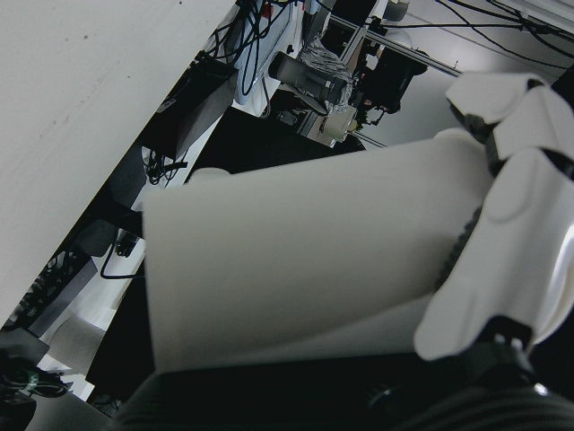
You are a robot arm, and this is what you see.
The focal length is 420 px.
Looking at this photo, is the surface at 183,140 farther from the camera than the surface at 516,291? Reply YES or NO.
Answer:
YES
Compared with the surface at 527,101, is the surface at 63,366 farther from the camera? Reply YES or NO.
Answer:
YES
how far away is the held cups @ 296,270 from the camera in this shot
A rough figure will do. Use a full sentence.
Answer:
Along the camera's viewing axis, the held cups @ 296,270 are 11 cm out.
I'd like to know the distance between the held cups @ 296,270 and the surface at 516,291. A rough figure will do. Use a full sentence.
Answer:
The direct distance between the held cups @ 296,270 and the surface at 516,291 works out to 5 cm.
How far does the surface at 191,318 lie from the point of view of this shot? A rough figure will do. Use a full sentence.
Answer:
The distance between the camera and the surface at 191,318 comes out to 11 cm.
